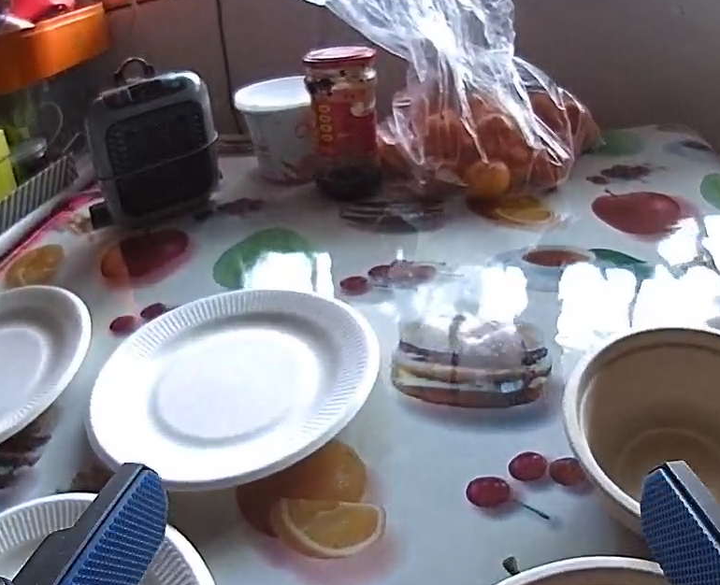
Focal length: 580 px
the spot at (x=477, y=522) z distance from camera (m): 0.243
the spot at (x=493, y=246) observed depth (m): 0.437
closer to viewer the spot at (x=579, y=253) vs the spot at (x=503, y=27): spot at (x=579, y=253)
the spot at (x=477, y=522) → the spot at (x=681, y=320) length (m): 0.204
